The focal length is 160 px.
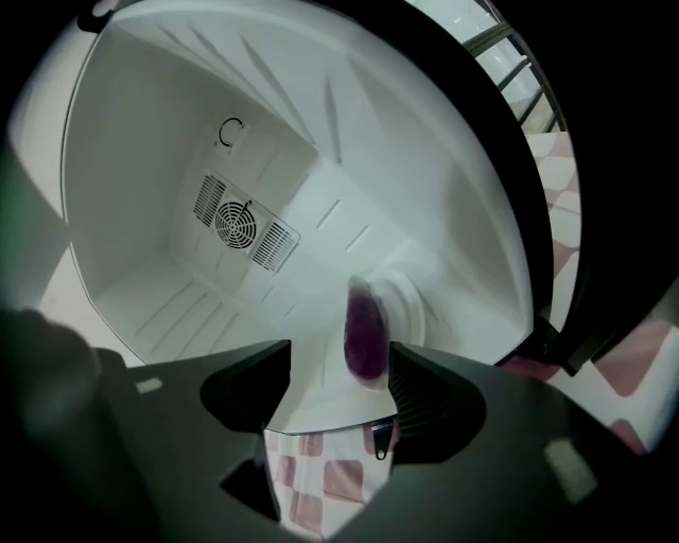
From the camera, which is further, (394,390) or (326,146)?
(326,146)

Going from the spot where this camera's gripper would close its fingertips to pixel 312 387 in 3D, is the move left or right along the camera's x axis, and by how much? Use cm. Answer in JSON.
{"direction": "left", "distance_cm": 4.1}

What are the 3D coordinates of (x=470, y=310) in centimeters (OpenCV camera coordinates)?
(11.3, 3.6, 11.4)

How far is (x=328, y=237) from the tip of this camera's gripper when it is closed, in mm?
188

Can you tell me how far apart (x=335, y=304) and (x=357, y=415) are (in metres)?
0.203

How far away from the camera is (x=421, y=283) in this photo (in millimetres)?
187

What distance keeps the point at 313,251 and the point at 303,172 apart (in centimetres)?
12.9

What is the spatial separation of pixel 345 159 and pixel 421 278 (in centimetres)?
16.8

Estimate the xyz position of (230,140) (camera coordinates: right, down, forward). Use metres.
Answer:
(-0.172, -0.201, 0.180)

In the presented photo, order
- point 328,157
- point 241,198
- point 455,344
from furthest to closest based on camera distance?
point 241,198, point 328,157, point 455,344

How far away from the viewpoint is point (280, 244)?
267mm

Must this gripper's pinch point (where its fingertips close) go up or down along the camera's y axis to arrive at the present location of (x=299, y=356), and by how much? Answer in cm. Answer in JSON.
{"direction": "down", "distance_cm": 14.9}

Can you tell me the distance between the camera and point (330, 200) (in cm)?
23.3

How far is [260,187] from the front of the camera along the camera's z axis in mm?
220

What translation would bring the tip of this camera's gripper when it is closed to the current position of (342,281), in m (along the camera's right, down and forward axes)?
(0.010, -0.029, 0.193)

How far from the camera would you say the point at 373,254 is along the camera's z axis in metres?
0.272

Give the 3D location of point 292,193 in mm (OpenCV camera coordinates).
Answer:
(-74, -116, 227)

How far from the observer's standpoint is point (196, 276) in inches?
11.37

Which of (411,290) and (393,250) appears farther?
(393,250)

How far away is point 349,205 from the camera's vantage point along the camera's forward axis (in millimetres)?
235

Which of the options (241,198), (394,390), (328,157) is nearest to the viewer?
(394,390)

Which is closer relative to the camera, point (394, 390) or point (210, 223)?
point (394, 390)

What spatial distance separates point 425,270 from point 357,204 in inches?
5.48

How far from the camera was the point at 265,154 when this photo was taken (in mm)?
196

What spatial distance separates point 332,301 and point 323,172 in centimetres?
23.5

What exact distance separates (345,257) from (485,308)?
0.699 feet

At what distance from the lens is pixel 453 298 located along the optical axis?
0.136 meters
